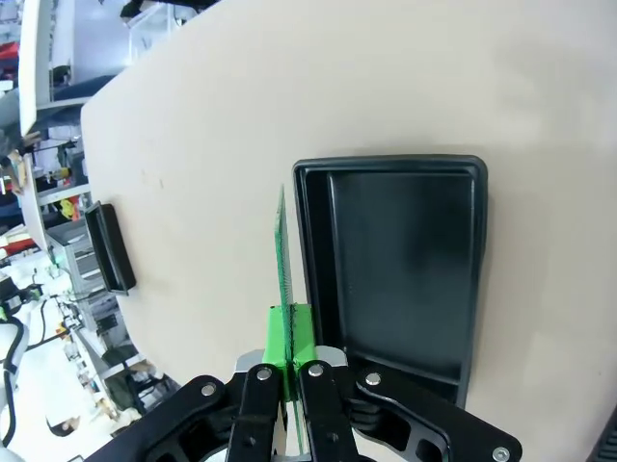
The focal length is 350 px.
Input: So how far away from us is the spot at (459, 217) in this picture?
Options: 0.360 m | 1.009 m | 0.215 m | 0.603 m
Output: 0.215 m
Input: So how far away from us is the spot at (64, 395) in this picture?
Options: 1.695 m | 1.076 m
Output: 1.695 m
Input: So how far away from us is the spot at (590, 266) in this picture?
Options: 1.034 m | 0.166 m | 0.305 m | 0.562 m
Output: 0.166 m
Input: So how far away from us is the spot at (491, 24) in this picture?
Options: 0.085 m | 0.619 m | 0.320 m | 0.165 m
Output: 0.165 m
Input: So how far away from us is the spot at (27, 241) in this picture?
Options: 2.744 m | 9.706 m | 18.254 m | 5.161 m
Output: 2.744 m
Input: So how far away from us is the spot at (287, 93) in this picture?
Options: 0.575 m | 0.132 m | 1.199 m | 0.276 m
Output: 0.276 m
